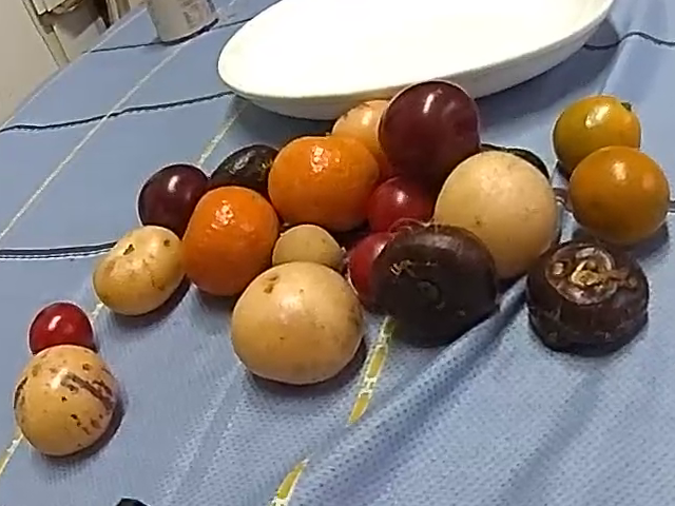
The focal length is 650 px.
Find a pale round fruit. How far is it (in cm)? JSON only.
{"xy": [300, 318], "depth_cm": 21.1}
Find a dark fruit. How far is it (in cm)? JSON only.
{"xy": [435, 275], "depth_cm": 21.0}
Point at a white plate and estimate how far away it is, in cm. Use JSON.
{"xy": [481, 18], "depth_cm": 41.6}
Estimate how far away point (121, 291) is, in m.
0.262
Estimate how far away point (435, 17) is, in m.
0.433
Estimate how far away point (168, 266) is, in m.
0.270
